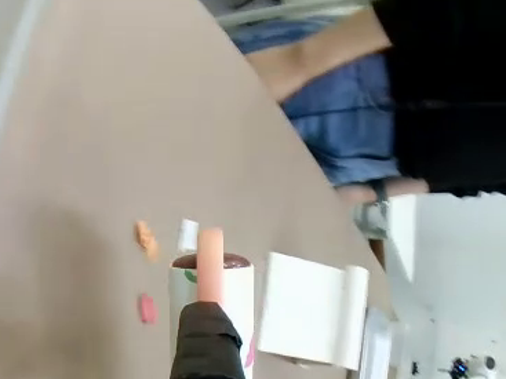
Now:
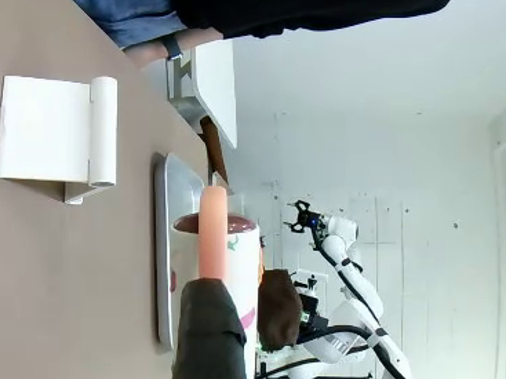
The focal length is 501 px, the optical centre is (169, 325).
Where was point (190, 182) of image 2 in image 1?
[380, 328]
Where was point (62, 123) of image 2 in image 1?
[317, 305]
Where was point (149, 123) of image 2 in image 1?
hidden
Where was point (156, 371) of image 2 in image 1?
out of view
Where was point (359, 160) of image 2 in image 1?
out of view
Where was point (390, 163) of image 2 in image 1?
out of view
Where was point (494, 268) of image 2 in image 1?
out of view
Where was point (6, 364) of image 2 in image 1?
out of view
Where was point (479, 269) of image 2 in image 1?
out of view
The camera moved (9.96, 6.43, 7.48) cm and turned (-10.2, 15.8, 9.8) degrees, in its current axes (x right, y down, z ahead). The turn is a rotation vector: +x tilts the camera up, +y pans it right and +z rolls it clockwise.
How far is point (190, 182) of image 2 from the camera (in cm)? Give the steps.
Same point in image 1: (380, 328)
Lens distortion: too large to triangulate
Estimated depth ≈ 103.6 cm
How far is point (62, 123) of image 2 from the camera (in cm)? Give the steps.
Same point in image 1: (317, 305)
Lens distortion: too large to triangulate
Estimated depth ≈ 44.2 cm
